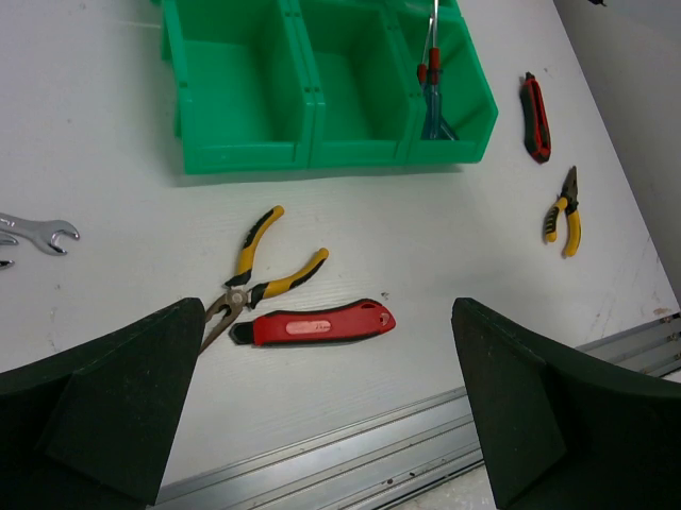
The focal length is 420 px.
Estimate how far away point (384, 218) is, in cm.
47.5
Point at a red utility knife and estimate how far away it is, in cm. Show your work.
Pixel: (319, 322)
Endpoints: (232, 338), (392, 315)
Apparent span = √((392 − 232)² + (338 − 315)²) = 162 px
True span ≈ 15.6 cm
Depth = focal length × true span ÷ apparent span = 420 × 15.6 ÷ 162 = 40.4 cm
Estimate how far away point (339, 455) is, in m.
0.382
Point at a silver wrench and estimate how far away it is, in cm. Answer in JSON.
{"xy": [37, 232], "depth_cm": 32.9}
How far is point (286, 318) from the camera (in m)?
0.378
